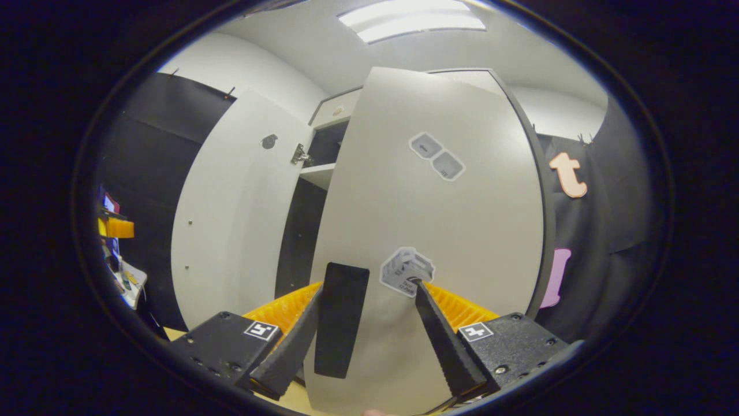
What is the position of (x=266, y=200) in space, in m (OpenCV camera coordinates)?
(-0.234, -0.032, 0.362)

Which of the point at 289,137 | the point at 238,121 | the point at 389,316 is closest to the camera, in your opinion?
the point at 389,316

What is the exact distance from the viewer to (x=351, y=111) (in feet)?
1.257

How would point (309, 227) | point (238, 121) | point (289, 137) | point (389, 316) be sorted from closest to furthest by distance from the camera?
point (389, 316) → point (238, 121) → point (289, 137) → point (309, 227)

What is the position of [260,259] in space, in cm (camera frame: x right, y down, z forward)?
(-24.9, 11.6, 34.5)

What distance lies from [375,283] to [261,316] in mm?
112

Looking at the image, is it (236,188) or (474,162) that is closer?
(474,162)

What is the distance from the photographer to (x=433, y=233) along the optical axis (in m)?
0.167

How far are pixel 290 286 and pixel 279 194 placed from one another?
269 mm

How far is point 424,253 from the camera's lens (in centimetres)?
16.5

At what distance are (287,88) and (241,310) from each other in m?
2.220

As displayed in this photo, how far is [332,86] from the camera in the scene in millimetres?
1616

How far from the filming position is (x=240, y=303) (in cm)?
28.0

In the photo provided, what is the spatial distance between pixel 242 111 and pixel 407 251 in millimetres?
443

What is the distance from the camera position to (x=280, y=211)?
39.5 centimetres

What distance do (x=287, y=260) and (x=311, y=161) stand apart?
0.295 metres

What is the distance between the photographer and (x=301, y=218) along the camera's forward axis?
45.7 centimetres

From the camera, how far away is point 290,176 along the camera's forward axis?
16.17 inches

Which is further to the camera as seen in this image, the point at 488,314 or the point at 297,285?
the point at 297,285

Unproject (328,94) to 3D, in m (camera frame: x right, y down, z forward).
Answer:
(-0.535, -1.628, 1.769)

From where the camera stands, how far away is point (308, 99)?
165.8cm

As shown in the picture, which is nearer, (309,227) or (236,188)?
(236,188)

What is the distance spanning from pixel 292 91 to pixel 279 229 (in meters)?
2.017
